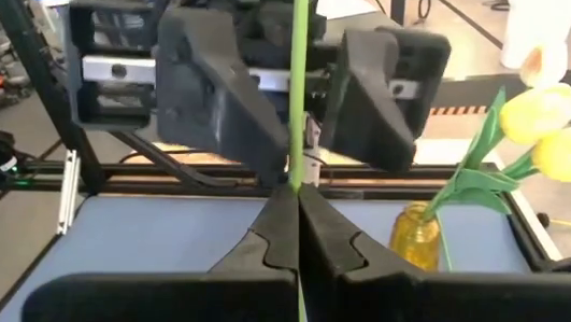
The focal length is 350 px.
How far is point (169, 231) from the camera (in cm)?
59.2
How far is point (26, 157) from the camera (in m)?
0.807
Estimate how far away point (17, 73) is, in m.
3.659
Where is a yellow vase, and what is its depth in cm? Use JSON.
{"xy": [414, 239], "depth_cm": 42.1}
